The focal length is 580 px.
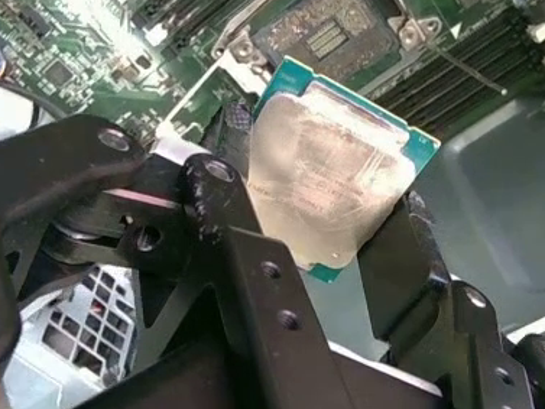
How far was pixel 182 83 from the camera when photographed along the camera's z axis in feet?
1.01

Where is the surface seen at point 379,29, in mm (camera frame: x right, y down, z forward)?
(54, -88, 290)

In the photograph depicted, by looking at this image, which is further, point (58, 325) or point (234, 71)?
point (58, 325)

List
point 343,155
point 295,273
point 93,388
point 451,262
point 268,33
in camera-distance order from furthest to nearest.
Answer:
point 93,388, point 268,33, point 451,262, point 343,155, point 295,273

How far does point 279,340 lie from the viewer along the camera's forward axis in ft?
0.24

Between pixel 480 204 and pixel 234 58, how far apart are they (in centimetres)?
14.3

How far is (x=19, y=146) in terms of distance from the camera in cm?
8.9

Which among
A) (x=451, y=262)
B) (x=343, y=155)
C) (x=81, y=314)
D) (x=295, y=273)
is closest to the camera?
(x=295, y=273)

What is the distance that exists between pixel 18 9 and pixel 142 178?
0.22 m

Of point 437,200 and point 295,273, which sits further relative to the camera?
point 437,200

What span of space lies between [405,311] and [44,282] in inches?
2.96

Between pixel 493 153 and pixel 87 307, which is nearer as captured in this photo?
pixel 493 153

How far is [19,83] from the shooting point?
1.000 feet

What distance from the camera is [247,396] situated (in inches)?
2.73

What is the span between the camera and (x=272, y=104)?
0.438 feet

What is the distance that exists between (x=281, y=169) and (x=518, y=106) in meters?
0.22

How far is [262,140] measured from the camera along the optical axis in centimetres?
13.8

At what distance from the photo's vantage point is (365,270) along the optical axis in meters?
0.15

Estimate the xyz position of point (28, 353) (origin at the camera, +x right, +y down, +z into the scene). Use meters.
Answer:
(-0.129, 0.079, 0.303)

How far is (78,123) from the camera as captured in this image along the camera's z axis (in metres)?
0.10

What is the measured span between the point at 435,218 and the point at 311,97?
0.584ft

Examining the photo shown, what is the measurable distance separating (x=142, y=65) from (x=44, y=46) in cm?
5.0

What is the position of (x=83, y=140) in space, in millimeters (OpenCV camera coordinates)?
(-32, -11, 99)
